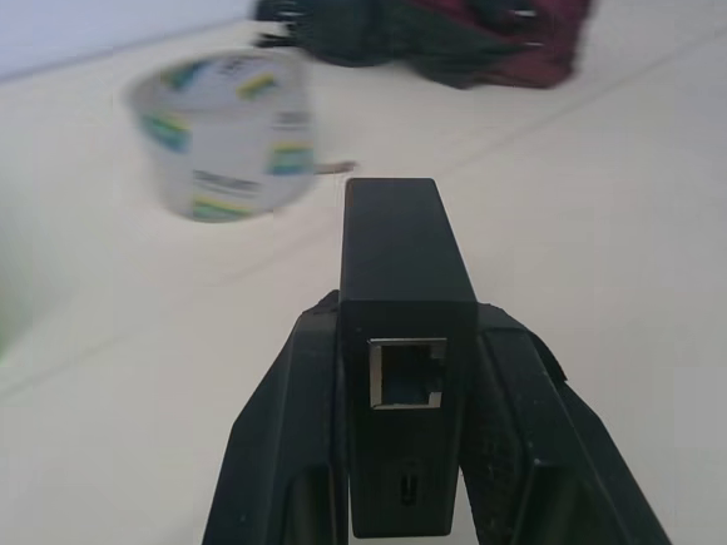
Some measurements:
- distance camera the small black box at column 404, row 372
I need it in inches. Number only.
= 2.9
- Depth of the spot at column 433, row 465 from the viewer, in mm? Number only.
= 80
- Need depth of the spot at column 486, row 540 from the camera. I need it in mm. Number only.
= 69
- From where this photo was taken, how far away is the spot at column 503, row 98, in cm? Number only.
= 35.4
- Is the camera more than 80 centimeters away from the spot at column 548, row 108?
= No
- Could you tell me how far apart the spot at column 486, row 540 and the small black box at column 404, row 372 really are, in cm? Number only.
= 2.5
